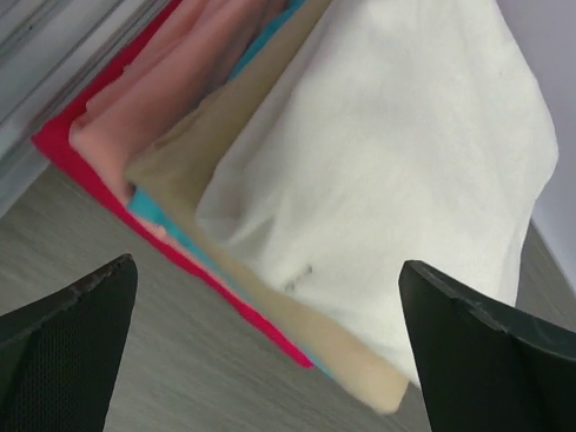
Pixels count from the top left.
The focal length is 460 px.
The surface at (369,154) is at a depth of 0.21 m.
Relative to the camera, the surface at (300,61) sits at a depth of 0.21 m.
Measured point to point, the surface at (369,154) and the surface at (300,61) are 0.05 m apart.
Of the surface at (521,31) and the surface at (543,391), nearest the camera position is the surface at (543,391).
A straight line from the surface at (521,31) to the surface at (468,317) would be 0.34 m long.
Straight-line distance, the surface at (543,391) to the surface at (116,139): 0.21 m.
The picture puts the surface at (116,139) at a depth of 0.23 m.
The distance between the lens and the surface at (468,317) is 0.10 m.
